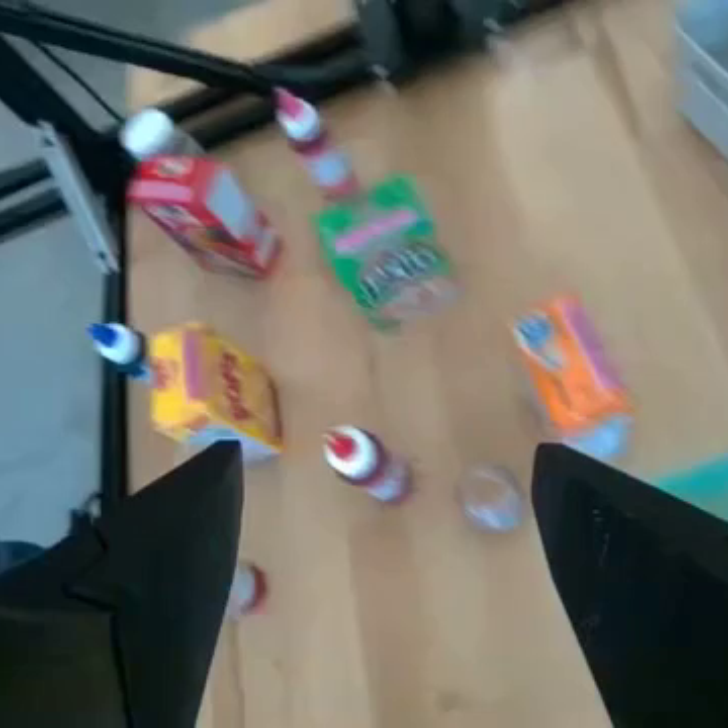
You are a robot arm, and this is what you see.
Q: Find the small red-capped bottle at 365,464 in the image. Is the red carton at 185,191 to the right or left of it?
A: left
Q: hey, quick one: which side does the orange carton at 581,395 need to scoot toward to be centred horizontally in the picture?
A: left
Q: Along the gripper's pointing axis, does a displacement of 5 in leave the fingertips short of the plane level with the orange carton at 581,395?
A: yep
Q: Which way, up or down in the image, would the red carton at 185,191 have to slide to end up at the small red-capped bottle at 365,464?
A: down
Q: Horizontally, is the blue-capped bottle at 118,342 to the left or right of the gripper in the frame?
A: left
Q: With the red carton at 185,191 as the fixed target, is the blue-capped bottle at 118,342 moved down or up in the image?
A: up
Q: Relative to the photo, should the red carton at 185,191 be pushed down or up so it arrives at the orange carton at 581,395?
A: down
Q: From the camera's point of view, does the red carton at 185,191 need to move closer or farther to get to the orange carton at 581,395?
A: closer
